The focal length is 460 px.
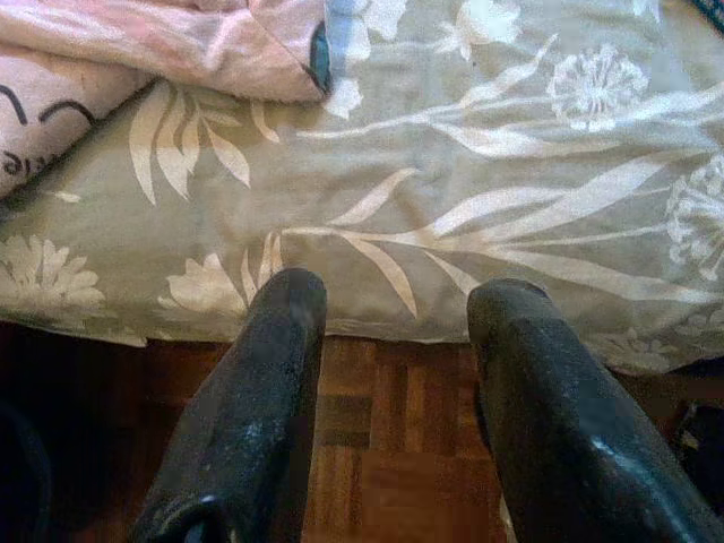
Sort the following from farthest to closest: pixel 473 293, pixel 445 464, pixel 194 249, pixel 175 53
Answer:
pixel 445 464, pixel 194 249, pixel 175 53, pixel 473 293

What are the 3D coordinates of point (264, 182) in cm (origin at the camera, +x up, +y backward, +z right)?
(6.1, -30.5, -7.0)

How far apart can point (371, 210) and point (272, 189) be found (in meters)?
0.069

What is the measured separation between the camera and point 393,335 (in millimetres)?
327

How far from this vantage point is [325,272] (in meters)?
0.306

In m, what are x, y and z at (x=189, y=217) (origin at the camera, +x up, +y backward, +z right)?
(0.038, -0.311, -0.123)

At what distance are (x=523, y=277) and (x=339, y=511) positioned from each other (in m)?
0.546

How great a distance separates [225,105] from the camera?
305 millimetres

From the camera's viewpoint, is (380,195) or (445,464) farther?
(445,464)

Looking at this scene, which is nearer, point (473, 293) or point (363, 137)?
point (473, 293)

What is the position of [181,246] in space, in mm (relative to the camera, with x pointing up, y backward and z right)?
(18, -313, -129)

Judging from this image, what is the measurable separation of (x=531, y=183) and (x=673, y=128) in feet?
0.311

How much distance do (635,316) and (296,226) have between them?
0.229m

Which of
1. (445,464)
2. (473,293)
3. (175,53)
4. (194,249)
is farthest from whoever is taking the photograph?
(445,464)

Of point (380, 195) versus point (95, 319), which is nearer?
point (380, 195)

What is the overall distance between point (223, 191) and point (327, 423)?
0.483 meters

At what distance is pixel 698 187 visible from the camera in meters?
0.279

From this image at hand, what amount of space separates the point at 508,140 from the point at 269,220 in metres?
0.165

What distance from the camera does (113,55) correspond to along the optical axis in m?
0.274

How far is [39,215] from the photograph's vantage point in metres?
0.315

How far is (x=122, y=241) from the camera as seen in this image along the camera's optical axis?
0.314m

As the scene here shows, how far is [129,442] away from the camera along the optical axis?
807 millimetres

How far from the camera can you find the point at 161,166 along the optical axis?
0.310m
